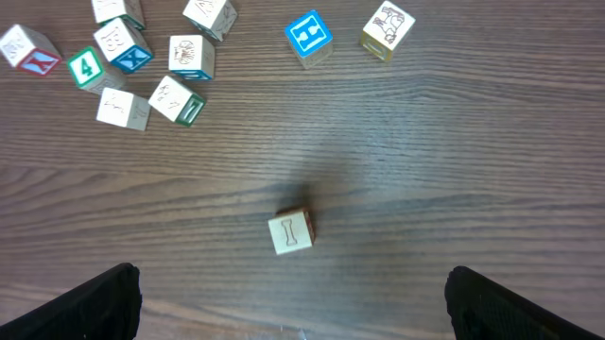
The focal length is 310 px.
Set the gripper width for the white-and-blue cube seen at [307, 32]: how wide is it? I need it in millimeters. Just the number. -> 31
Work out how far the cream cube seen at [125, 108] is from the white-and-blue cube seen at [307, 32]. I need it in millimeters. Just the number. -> 170
